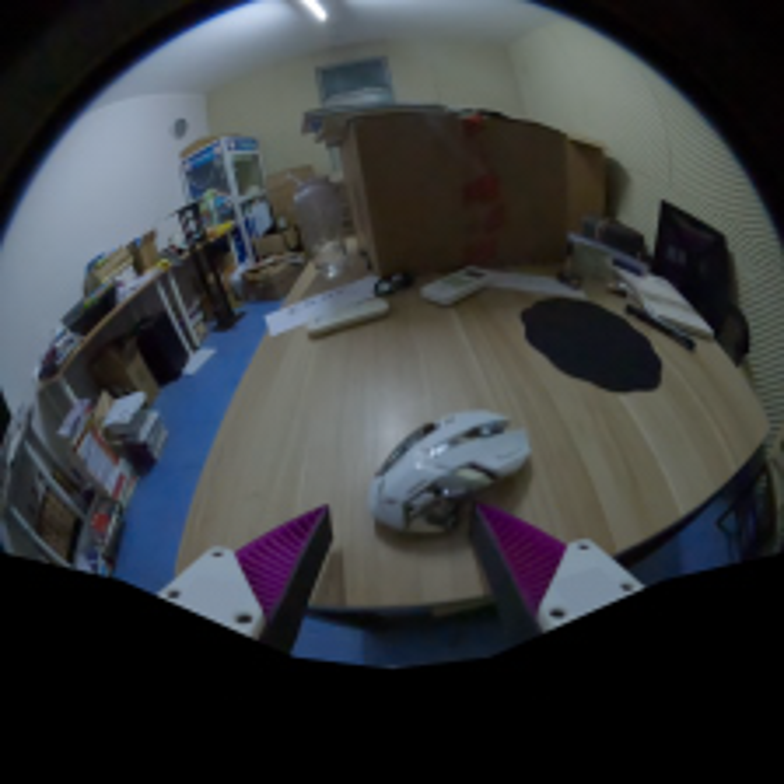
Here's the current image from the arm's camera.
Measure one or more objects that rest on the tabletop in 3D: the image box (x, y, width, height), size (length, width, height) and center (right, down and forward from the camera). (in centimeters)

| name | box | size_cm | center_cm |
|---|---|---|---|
| white computer mouse | [368, 410, 160, 122] | [12.1, 6.3, 3.8] | [4.1, 5.5, 20.8] |

